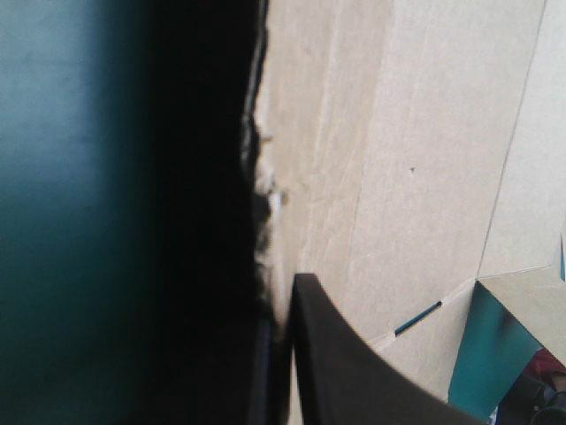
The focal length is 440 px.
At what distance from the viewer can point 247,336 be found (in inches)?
3.33

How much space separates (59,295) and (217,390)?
46mm

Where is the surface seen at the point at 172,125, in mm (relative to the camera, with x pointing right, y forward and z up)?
(-25, 102, 15)

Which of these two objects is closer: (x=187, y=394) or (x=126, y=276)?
(x=187, y=394)

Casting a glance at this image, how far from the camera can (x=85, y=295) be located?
0.10 m

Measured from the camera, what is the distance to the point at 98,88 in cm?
8.9

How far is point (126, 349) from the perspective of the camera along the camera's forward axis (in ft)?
0.36

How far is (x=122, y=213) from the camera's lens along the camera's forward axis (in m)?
0.10

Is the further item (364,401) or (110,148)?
(110,148)

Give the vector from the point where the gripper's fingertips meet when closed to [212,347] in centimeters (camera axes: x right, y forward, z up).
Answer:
(-1.4, -3.8, 0.2)

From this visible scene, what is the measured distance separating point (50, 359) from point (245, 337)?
0.148 feet

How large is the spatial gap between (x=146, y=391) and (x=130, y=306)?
0.088 ft

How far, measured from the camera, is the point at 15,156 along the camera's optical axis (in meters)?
0.08

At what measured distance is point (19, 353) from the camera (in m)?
0.09

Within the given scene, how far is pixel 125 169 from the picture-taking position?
0.10 meters

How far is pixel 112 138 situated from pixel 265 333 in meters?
0.05

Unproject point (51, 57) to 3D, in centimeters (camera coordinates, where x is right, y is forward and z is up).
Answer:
(-4.2, 8.1, 2.4)

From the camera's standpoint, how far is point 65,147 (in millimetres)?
87

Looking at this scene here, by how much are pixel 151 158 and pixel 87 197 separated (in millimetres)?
16

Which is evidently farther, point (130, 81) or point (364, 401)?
point (130, 81)

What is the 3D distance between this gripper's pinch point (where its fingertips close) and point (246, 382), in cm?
5.1

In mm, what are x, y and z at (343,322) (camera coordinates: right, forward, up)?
(13, 90, -27)
